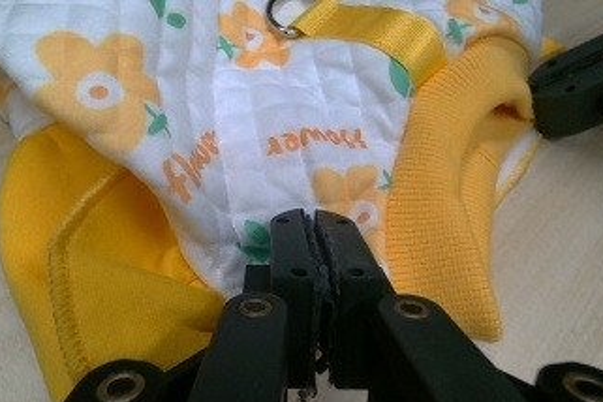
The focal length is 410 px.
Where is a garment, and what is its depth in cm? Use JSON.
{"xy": [245, 124], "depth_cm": 11.0}
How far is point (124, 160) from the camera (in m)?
0.088
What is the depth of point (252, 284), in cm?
8.3
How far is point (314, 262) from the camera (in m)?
0.084
